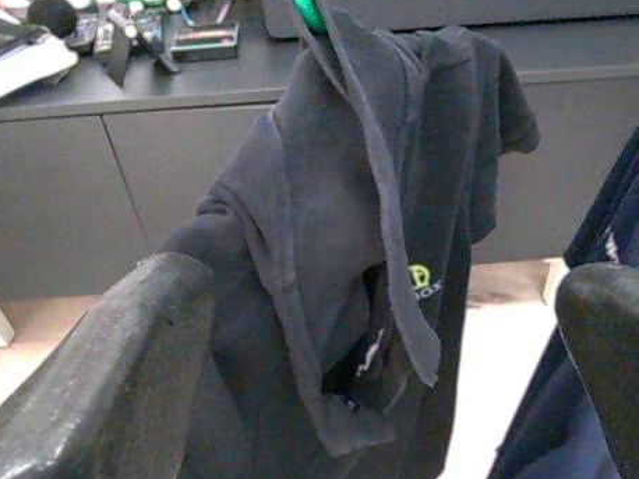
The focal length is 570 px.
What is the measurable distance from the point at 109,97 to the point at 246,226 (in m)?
0.574

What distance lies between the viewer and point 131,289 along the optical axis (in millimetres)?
81

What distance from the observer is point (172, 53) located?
78.2cm

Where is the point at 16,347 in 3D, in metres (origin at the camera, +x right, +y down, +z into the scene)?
(-0.580, 0.207, 1.108)

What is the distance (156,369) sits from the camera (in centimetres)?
7.3

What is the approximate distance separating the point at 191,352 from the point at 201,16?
2.789 feet

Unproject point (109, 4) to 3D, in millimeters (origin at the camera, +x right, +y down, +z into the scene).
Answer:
(-327, -367, 903)

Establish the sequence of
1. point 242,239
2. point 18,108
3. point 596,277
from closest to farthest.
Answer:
1. point 596,277
2. point 242,239
3. point 18,108

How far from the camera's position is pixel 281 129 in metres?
0.229

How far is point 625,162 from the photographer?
0.343m

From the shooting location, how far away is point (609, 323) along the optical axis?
3.25 inches

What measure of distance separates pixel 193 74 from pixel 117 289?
71.2 centimetres

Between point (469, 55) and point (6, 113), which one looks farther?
point (6, 113)

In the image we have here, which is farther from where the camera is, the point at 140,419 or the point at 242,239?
the point at 242,239

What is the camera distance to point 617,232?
33.2cm

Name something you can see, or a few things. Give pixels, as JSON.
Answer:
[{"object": "soft dark shirt", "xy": [349, 292]}]

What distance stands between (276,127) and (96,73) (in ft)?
2.061

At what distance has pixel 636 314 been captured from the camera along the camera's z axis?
7.6 centimetres
